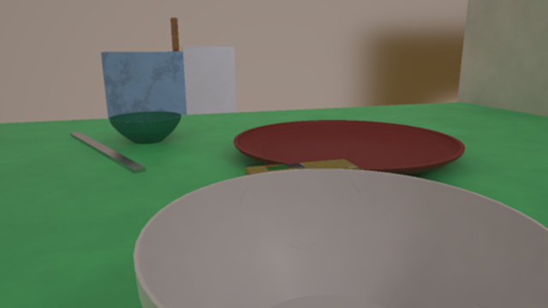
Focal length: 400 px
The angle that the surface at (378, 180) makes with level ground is 88°.
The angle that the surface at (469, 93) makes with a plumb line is 0°.
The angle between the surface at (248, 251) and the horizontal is 57°.
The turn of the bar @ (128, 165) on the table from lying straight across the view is 50°.
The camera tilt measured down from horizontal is 14°.
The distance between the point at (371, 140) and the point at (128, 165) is 272 mm.
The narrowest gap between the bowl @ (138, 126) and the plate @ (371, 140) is 81 mm.
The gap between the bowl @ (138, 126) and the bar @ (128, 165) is 23 mm.
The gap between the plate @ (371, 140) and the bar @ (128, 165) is 86 mm.
